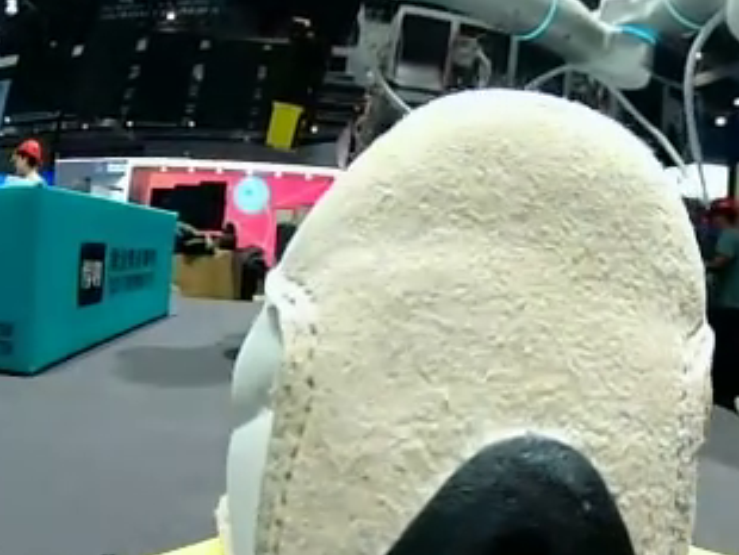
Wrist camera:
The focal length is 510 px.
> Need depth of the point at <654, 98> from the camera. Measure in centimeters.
Somewhere near 238 cm.
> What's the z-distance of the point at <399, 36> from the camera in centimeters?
Estimated at 237 cm.
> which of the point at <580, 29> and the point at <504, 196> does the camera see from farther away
The point at <580, 29>, I'd say.
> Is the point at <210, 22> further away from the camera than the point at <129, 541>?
Yes.
